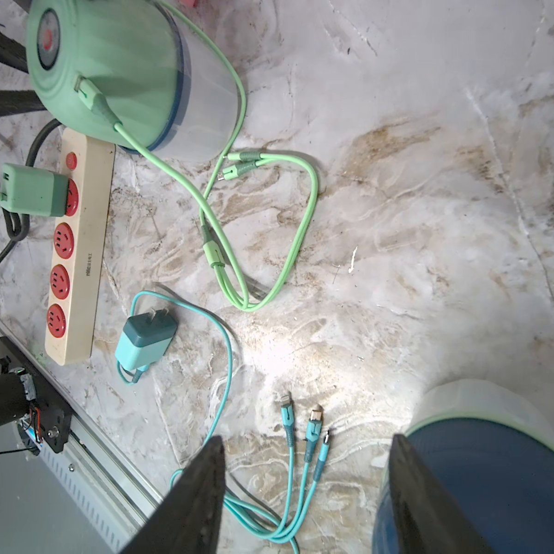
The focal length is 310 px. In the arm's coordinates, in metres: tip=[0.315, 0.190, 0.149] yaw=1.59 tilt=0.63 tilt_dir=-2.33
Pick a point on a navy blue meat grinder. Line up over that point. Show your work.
Navy blue meat grinder: pixel (508, 479)
Where the gripper would land: (398, 348)
Offset right in the picture ≈ 0.055 m
Offset up in the picture ≈ -0.014 m
Picture right, in the arm's axes = (cos(yaw), sin(yaw)) = (cos(1.59), sin(1.59)) = (-0.019, 1.000)
Picture up, in the arm's axes = (-sin(yaw), cos(yaw)) = (-1.000, -0.019)
Move = offset right × picture right + offset up × picture up = 0.055 × (-0.019, 1.000) + (-0.014) × (-1.000, -0.019) = (0.013, 0.055) m
Target = tip + move = (0.315, 0.190) + (0.013, 0.055) = (0.328, 0.245) m
Distance to move = √(0.013² + 0.055²) = 0.057 m
Lined up to begin with (within 0.02 m)? 0.057 ≥ 0.02, so no
